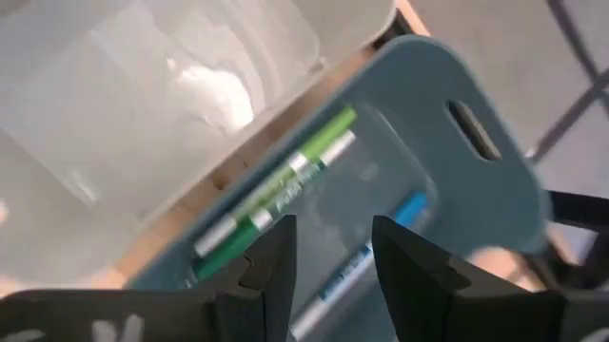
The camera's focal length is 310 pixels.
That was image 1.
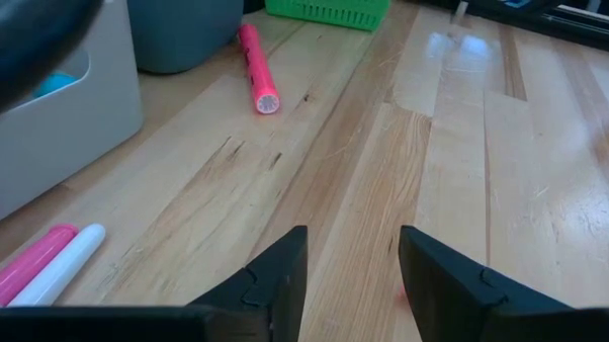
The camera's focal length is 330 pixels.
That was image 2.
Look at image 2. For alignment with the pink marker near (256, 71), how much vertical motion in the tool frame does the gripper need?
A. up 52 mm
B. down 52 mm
A.
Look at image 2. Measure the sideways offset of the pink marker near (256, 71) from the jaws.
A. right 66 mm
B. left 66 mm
B.
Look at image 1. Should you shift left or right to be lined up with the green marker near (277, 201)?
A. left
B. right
A.
